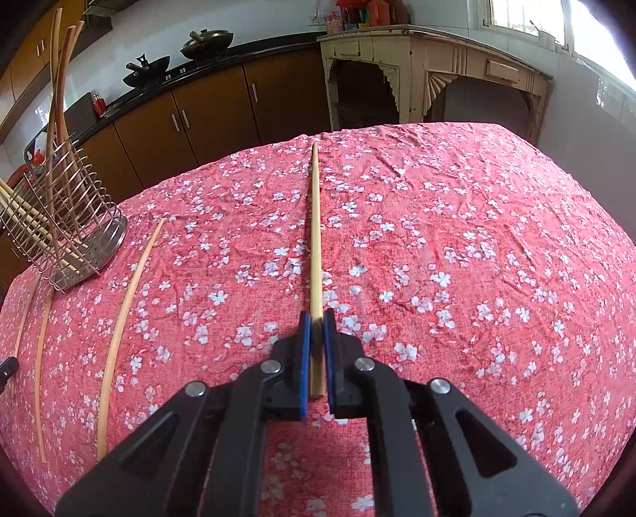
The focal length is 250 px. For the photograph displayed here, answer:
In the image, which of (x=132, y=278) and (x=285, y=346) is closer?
(x=285, y=346)

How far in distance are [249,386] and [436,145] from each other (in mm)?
312

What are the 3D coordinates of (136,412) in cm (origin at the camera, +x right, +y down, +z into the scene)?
(-10.7, 9.1, 9.4)

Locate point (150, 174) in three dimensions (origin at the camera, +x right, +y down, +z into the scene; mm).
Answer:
(-927, -472, 1069)

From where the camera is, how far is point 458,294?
4.97 inches

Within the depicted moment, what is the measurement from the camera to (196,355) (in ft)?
0.39

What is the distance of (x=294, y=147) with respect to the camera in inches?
10.50

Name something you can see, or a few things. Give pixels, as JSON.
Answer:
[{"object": "wire holder", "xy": [59, 222]}]

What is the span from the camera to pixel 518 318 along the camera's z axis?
0.11 meters

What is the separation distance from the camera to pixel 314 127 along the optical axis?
121.4 cm

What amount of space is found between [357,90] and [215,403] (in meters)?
1.34

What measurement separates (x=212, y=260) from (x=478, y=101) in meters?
1.43

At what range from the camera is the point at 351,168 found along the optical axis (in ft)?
0.74

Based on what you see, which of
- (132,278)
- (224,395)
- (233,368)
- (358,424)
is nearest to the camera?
(224,395)

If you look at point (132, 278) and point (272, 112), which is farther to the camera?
point (272, 112)

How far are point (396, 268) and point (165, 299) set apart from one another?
0.516 feet

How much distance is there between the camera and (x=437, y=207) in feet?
0.58

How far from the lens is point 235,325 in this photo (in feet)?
0.43
